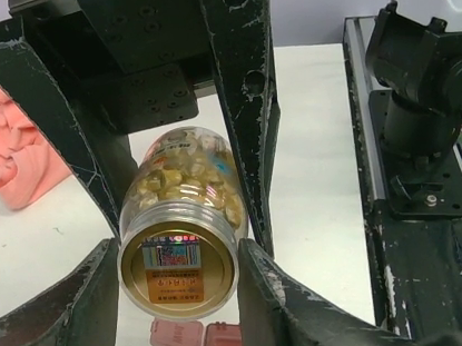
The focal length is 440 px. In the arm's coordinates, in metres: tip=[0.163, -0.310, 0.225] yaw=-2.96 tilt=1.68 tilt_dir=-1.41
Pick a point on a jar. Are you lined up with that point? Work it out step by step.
Jar: at (183, 217)
Spot straight below the gripper: (179, 247)
Error right in the picture ≈ 0.005 m
Error up in the picture ≈ -0.002 m
Picture right, in the arm's axes = (cos(yaw), sin(yaw)) = (cos(-2.96), sin(-2.96)) = (-0.984, -0.181)
Picture up, in the arm's axes = (-sin(yaw), cos(yaw)) = (0.181, -0.984)
Move = error right × picture right + error up × picture up = 0.005 × (-0.984, -0.181) + (-0.002) × (0.181, -0.984) = (-0.005, 0.001) m
Target = tip + move = (0.163, -0.310) + (-0.005, 0.001) = (0.158, -0.309) m
Length of the move = √((-0.005)² + 0.001²) = 0.005 m
Lined up (within 0.02 m)? 0.005 < 0.02, so yes
